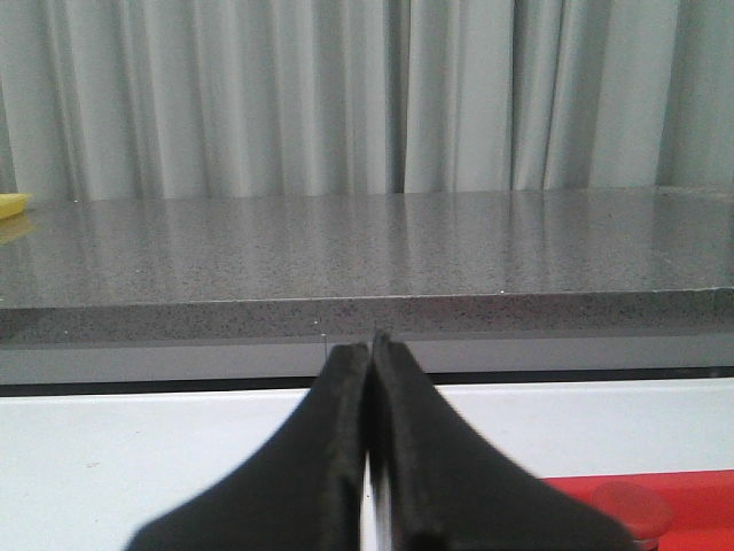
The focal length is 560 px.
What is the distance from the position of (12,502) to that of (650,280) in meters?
0.589

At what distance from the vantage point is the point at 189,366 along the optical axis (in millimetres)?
573

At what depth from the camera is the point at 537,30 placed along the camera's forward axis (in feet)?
3.236

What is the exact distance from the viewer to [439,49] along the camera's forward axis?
1006 mm

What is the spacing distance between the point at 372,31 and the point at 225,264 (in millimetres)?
554

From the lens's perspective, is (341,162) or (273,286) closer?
(273,286)

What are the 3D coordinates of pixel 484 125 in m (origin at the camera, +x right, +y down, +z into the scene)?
(0.214, -0.227, 1.032)

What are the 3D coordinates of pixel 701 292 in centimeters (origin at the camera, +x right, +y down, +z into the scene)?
(32.0, 4.0, 54.5)

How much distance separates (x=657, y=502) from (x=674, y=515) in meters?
0.105

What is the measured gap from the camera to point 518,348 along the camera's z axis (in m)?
0.571

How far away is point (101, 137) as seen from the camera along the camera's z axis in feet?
3.535

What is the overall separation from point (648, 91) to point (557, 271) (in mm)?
577

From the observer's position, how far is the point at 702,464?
43.7 centimetres

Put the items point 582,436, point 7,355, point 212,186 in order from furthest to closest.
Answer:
point 212,186 > point 7,355 > point 582,436

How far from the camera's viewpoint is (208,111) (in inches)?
42.45

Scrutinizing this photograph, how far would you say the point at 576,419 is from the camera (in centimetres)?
50.4

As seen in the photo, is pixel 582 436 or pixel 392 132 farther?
pixel 392 132

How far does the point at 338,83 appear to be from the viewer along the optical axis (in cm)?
104.7

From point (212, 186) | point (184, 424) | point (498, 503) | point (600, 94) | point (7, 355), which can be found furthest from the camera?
point (212, 186)

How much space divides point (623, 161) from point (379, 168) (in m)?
0.452

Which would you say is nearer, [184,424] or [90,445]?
[90,445]

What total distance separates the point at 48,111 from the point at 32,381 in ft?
2.228

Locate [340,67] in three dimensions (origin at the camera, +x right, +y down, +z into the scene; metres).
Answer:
(-0.051, -0.337, 1.042)
